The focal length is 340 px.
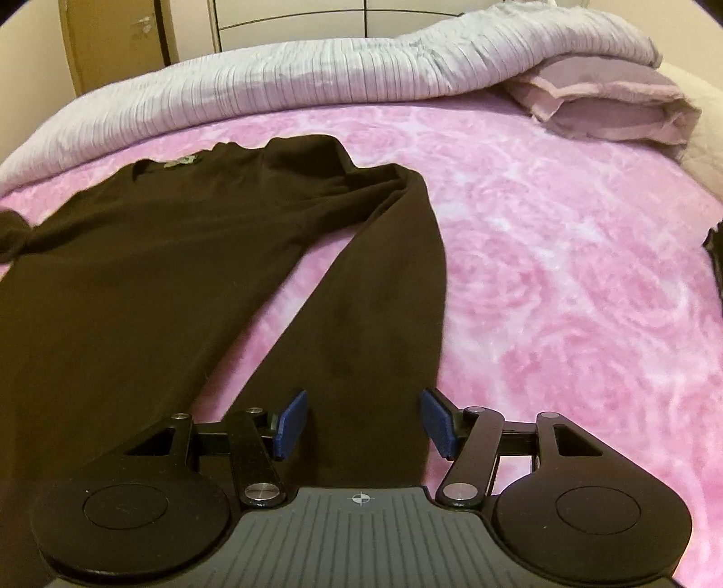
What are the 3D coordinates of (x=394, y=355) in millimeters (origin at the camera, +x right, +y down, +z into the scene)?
(14, 19, 162)

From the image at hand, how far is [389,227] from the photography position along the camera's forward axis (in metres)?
0.22

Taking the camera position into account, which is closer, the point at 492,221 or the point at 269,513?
the point at 269,513

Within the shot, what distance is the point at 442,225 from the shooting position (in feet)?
0.87

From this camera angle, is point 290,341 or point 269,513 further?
point 290,341

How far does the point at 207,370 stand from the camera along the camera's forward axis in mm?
162

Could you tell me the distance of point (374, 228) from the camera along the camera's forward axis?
216 mm

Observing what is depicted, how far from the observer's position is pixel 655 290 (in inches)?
8.98

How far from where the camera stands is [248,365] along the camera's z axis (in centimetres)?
17.0

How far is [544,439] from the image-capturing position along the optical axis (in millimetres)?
77

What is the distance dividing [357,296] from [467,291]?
0.266ft

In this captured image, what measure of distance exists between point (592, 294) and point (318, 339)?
0.21m

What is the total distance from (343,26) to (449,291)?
215.5cm

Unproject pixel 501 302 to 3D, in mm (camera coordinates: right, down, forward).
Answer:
(92, -9, 215)

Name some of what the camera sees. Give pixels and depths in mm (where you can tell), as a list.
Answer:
- mauve pillow (610,104): 438 mm
- pink bed cover (565,271): 237 mm
- dark brown long-sleeved sweater (136,271)
- grey ribbed duvet (316,76)

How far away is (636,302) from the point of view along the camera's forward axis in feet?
0.72

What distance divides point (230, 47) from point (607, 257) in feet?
7.76

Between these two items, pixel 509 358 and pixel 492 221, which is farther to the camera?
pixel 492 221
